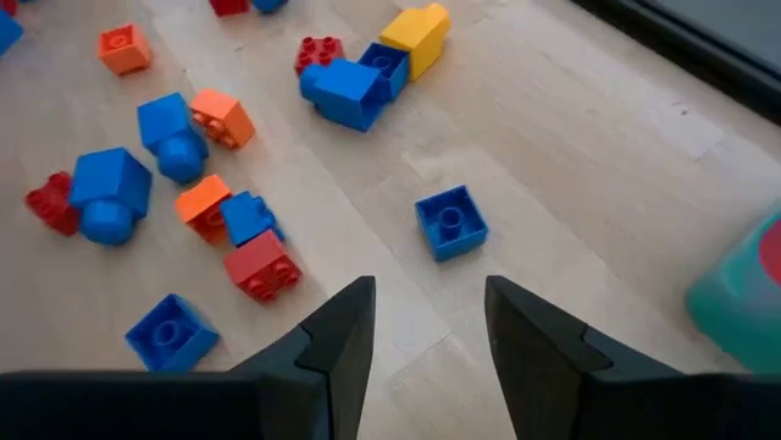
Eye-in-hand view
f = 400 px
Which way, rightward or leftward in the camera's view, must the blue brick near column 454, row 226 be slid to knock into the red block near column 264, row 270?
leftward
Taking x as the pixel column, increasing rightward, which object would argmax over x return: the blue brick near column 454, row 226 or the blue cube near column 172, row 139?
the blue brick
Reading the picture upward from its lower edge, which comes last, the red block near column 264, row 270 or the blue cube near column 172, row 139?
the blue cube
